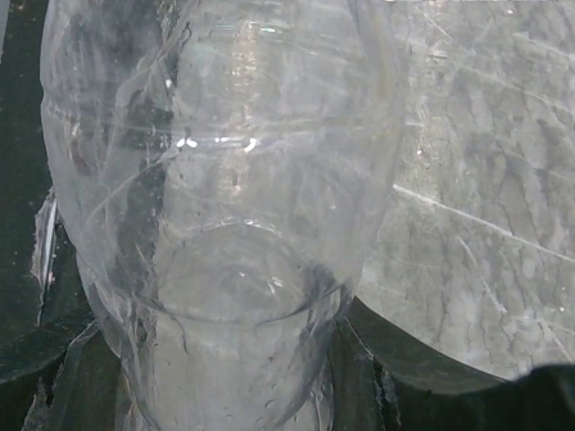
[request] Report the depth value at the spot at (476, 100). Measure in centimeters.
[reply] It's about 28.9 centimeters away.
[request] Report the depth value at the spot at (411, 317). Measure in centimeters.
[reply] It's about 27.4 centimeters away.
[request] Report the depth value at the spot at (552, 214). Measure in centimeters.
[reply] It's about 27.7 centimeters away.
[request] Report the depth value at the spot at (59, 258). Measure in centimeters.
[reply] It's about 29.3 centimeters away.
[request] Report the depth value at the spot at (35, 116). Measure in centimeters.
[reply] It's about 30.6 centimeters away.
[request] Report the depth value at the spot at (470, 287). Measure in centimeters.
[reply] It's about 27.4 centimeters away.
